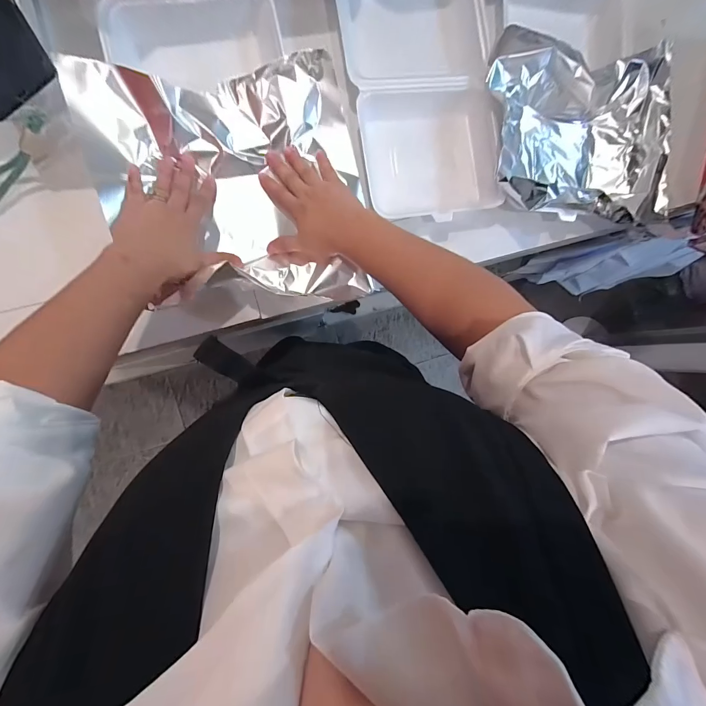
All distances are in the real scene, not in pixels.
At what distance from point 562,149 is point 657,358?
3.171 feet

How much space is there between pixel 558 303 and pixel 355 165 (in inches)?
51.47

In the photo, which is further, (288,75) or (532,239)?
(532,239)

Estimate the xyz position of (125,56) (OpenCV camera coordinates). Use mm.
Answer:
(-260, -339, 390)

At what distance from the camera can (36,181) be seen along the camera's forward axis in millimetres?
392

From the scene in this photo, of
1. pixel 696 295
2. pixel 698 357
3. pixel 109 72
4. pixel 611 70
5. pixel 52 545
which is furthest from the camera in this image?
pixel 696 295

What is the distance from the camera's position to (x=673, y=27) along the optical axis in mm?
495

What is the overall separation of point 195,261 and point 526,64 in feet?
1.574

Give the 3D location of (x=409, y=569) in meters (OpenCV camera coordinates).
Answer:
(0.024, 0.091, 0.144)

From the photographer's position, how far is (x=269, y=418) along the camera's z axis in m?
0.203

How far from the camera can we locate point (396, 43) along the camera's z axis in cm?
46.2

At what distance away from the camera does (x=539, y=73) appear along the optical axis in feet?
1.435

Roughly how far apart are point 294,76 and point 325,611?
48.5 cm

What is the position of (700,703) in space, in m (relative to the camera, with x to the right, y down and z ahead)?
(0.104, 0.105, 0.102)

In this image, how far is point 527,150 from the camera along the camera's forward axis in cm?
48.0

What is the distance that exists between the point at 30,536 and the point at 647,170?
728 mm

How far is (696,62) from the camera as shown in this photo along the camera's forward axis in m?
0.504

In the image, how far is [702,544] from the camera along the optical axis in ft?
0.425

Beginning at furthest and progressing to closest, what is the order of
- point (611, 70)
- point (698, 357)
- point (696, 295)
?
point (696, 295) → point (698, 357) → point (611, 70)

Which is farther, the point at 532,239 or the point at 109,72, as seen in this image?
the point at 532,239

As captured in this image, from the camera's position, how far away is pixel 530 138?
1.567ft

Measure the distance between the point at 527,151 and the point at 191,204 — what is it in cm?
45.4

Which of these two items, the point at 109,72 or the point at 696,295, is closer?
the point at 109,72
